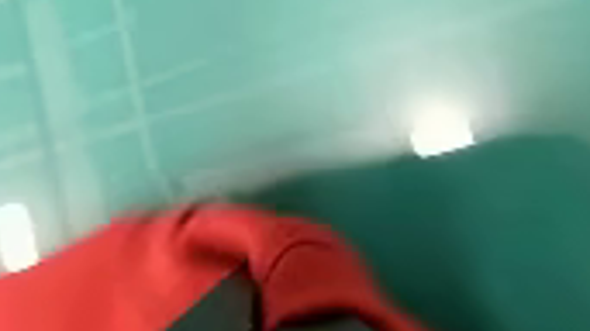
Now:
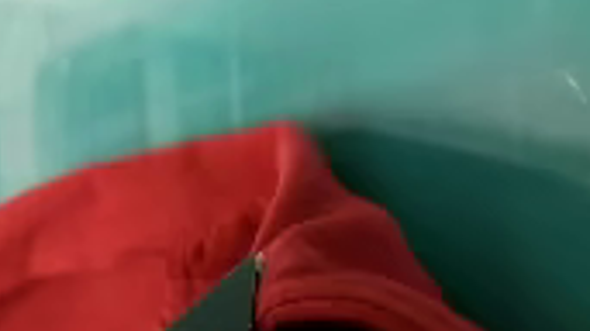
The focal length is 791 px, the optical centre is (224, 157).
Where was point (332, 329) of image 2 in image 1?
on the gripper
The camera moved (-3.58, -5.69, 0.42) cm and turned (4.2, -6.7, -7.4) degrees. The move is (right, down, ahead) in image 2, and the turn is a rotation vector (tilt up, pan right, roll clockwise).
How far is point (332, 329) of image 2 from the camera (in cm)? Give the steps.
In image 1: it moves with the camera, so can't triangulate
Depth by eye ≈ 13.0 cm
